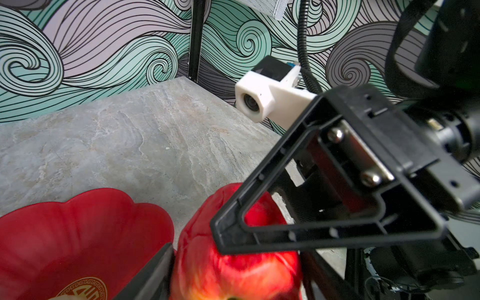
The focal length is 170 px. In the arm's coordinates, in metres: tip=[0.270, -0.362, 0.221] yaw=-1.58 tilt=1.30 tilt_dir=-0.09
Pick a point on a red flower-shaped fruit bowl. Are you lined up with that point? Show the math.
Red flower-shaped fruit bowl: at (75, 247)
Where the gripper would land if lowered vertically: (235, 251)
Error right in the picture ≈ -0.182 m
Error up in the picture ≈ 0.060 m
Picture right, in the arm's axes = (cos(yaw), sin(yaw)) = (cos(-1.58), sin(-1.58)) = (-0.009, -1.000)
Picture up, in the arm's axes = (-sin(yaw), cos(yaw)) = (1.000, -0.009)
Move = error right · picture right + error up · picture up = -0.182 · (-0.009, -1.000) + 0.060 · (1.000, -0.009) = (0.062, 0.181) m
New position = tip + move = (0.270, -0.362) + (0.062, 0.181) = (0.332, -0.181) m
Distance to move = √(0.062² + 0.181²) = 0.191 m
Lined up (within 0.02 m)? 0.191 ≥ 0.02, so no
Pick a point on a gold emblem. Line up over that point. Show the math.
Gold emblem: at (89, 288)
Where the gripper would land if lowered vertically: (235, 251)
Error right in the picture ≈ -0.142 m
Error up in the picture ≈ 0.018 m (as if seen from straight overhead; perspective puts the point's pixel below the landing spot)
Picture right, in the arm's axes = (cos(yaw), sin(yaw)) = (cos(-1.58), sin(-1.58)) = (-0.009, -1.000)
Picture up, in the arm's axes = (-sin(yaw), cos(yaw)) = (1.000, -0.009)
Move = error right · picture right + error up · picture up = -0.142 · (-0.009, -1.000) + 0.018 · (1.000, -0.009) = (0.019, 0.142) m
New position = tip + move = (0.270, -0.362) + (0.019, 0.142) = (0.289, -0.220) m
Distance to move = √(0.019² + 0.142²) = 0.143 m
Lined up already (within 0.02 m)? 0.143 ≥ 0.02, so no
